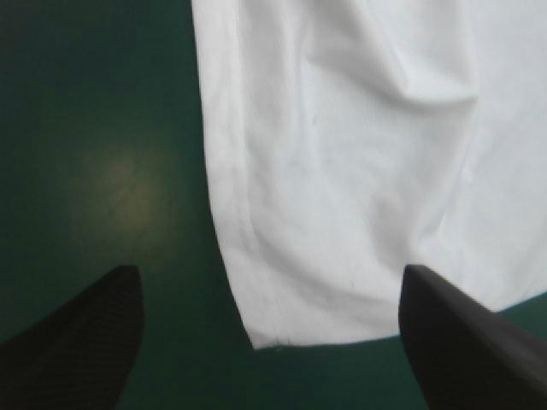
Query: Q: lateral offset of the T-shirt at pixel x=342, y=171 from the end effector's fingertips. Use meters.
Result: right 0.037 meters
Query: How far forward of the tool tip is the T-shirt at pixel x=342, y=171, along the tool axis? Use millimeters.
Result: approximately 108 millimeters
